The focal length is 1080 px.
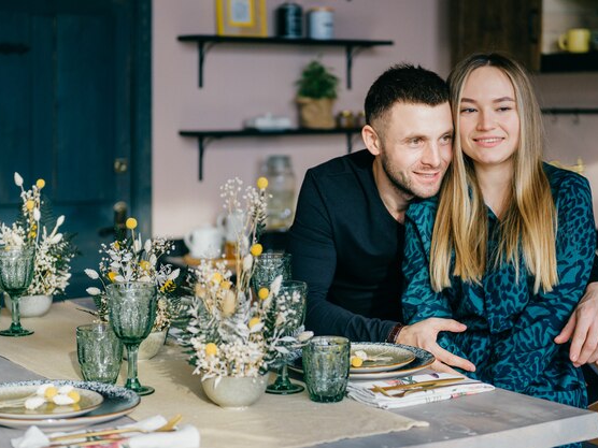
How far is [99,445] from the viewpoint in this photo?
5.23 ft

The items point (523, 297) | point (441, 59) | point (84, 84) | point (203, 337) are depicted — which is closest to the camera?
point (203, 337)

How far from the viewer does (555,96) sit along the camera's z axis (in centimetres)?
483

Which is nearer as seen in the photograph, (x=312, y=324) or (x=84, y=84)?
(x=312, y=324)

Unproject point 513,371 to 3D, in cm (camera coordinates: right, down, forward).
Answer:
(48, 33, 240)

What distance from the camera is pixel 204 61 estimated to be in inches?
180

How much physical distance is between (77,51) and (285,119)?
94 centimetres

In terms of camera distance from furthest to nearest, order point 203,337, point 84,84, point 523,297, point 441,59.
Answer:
point 441,59, point 84,84, point 523,297, point 203,337

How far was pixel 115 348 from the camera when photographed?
1.99 metres

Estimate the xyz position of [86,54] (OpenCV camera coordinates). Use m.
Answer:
(-0.86, -0.69, 4.37)

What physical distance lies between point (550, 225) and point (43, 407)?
122 centimetres

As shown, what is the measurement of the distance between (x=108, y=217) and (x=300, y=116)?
997 mm

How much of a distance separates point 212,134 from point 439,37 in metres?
1.39

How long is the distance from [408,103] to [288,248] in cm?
49

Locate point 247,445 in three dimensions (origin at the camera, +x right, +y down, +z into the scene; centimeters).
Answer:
(-8, 34, 165)

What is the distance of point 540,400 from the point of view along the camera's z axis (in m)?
1.93

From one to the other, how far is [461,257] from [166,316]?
699 mm

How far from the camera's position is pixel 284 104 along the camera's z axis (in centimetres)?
483

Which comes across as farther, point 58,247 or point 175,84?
point 175,84

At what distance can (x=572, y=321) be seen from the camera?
238 centimetres

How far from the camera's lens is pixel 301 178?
4910 mm

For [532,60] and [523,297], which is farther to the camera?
[532,60]

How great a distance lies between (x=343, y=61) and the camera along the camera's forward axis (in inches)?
196
